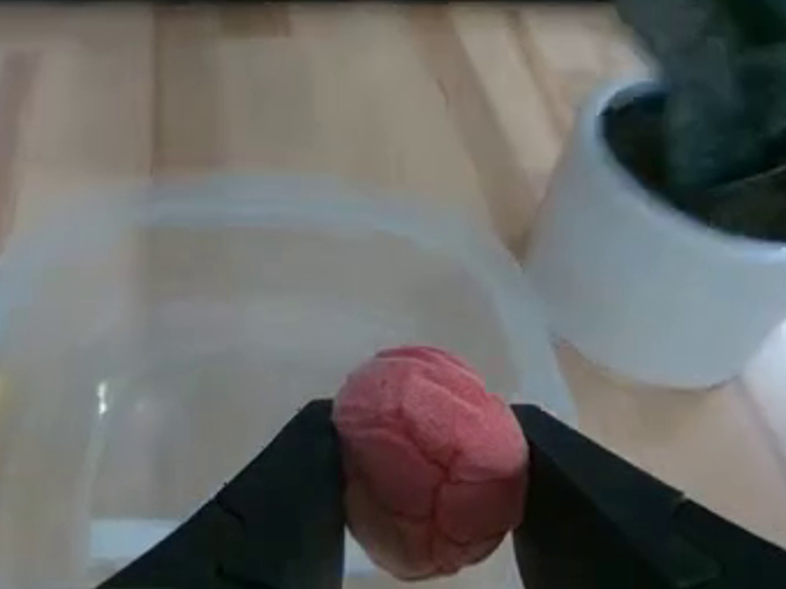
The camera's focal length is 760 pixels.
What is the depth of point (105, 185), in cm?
31.2
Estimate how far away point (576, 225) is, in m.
0.26
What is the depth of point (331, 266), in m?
0.26
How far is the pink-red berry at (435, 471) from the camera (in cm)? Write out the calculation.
Physical size ≈ 2.8 cm
Edge pixels: (418, 346), (450, 573)
Size in the image = √((450 - 418)² + (573 - 346)²) = 229 px
Distance = focal length · physical size / size in the image = 760 · 2.8 / 229 = 9.3 cm
